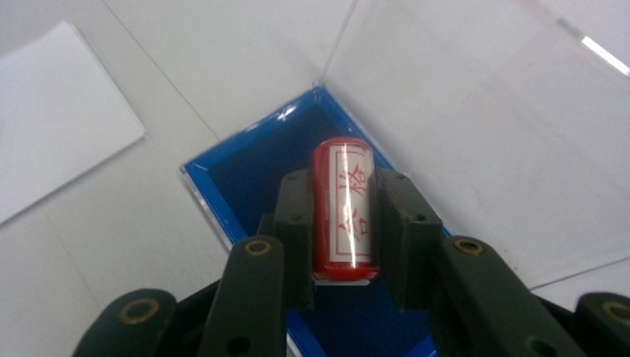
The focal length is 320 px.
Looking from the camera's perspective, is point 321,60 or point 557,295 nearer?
point 557,295

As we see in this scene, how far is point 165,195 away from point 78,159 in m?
0.05

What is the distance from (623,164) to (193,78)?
0.25 metres

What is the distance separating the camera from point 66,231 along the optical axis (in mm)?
159

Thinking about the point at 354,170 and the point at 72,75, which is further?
the point at 72,75

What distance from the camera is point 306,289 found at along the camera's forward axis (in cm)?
7.8

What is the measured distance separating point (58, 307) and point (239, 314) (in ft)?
0.48

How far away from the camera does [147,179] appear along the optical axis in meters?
0.17

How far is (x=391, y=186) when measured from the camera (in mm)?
90

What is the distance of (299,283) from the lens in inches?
3.04

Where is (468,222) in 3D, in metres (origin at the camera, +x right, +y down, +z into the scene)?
(0.079, 0.023, 0.164)

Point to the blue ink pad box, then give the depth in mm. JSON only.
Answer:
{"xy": [245, 174], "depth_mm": 154}

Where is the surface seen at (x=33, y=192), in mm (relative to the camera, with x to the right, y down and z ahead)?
(-144, 7, 164)

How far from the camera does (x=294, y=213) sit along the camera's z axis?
0.08 metres

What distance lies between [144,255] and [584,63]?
0.28 meters

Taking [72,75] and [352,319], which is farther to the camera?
[72,75]

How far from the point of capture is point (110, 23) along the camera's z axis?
0.686ft

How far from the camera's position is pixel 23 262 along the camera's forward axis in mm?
153
